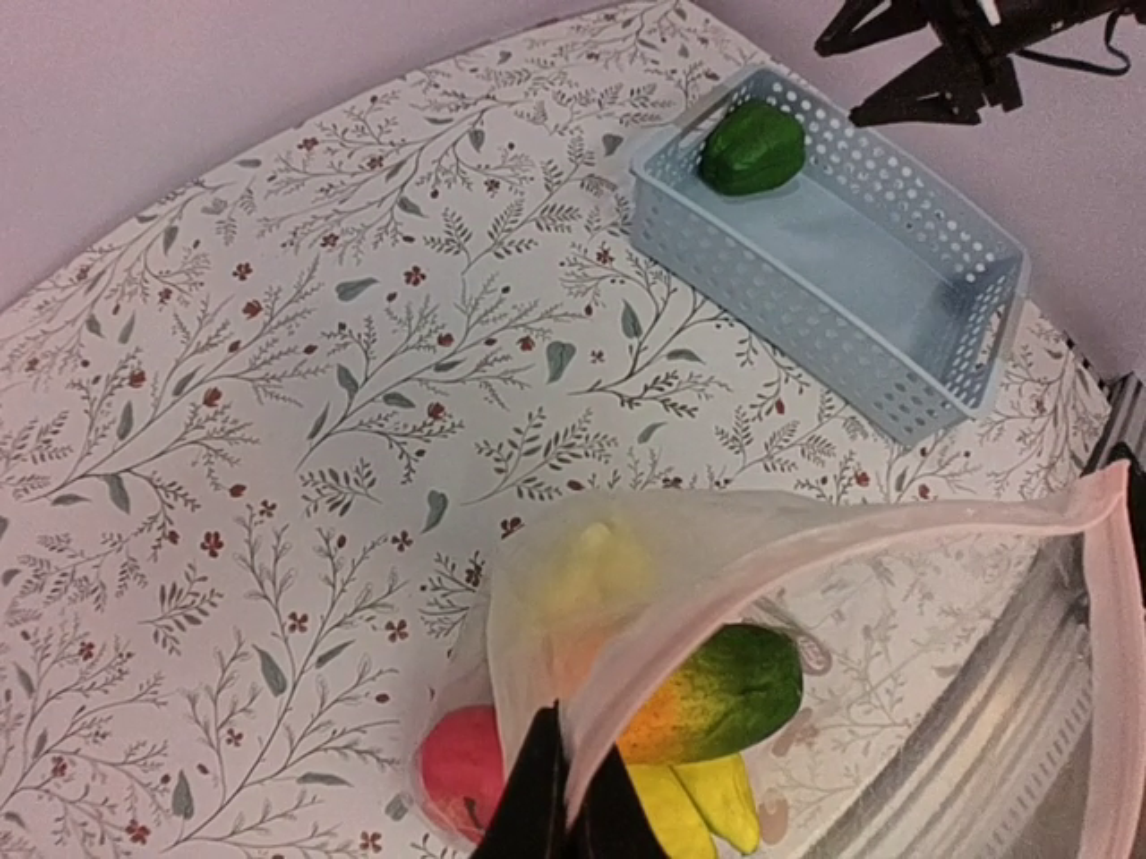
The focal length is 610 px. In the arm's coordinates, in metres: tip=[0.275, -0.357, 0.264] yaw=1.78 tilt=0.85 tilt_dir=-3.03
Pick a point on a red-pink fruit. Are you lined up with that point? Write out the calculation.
Red-pink fruit: pixel (459, 756)
Where the gripper would land if it went straight down: (524, 686)
Gap right in the image ≈ -0.032 m
Gap up in the image ≈ -0.033 m
Image right, in the arm's axes = (cos(yaw), sin(yaw)) = (cos(1.78), sin(1.78)) = (-0.208, 0.978)
Image up, in the arm's axes = (-sin(yaw), cos(yaw)) = (-0.978, -0.208)
Move = gap right × image right + gap up × image up = -0.032 × (-0.208, 0.978) + (-0.033) × (-0.978, -0.208) = (0.039, -0.024) m
New position = tip + move = (0.275, -0.357) + (0.039, -0.024) = (0.314, -0.381) m
Distance to move = √(0.039² + (-0.024)²) = 0.046 m
Lined up (within 0.02 m)? 0.046 ≥ 0.02, so no
